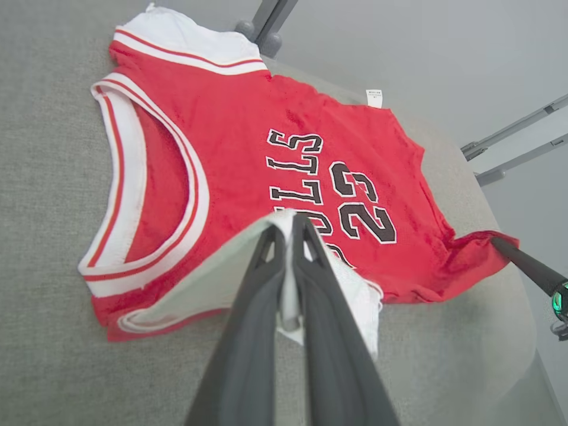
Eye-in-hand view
Of the surface at (537,58) and the surface at (268,60), the more distant from the viewpoint is the surface at (537,58).
Of the pair the surface at (100,112) and the surface at (389,17), the one farther out is the surface at (389,17).
The camera sees the surface at (429,324) at a depth of 32.4cm.
In this image, the depth of the surface at (332,218) is roughly 29.6cm.
